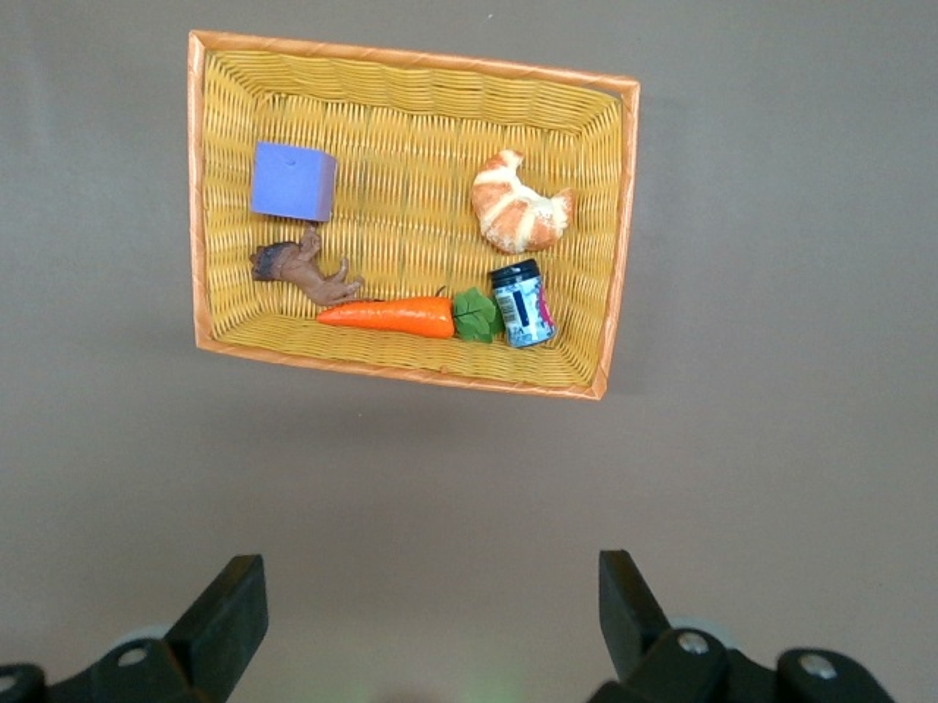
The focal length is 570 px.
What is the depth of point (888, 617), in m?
0.63
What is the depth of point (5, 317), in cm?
60.6
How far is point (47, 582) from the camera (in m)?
0.66
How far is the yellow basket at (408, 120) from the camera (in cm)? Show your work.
Real size ≈ 39.2 cm
Edges: (191, 194), (627, 238)
Size in pixels = √((627 − 191)² + (238 − 194)²) = 438 px
Depth = focal length × real size / size in pixels = 570 × 39.2 / 438 = 51.0 cm
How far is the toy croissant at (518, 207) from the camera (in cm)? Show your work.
Real size ≈ 9.6 cm
Edges: (476, 178), (561, 236)
Size in pixels = √((561 − 476)² + (236 − 178)²) = 103 px
Depth = focal length × real size / size in pixels = 570 × 9.6 / 103 = 53.1 cm
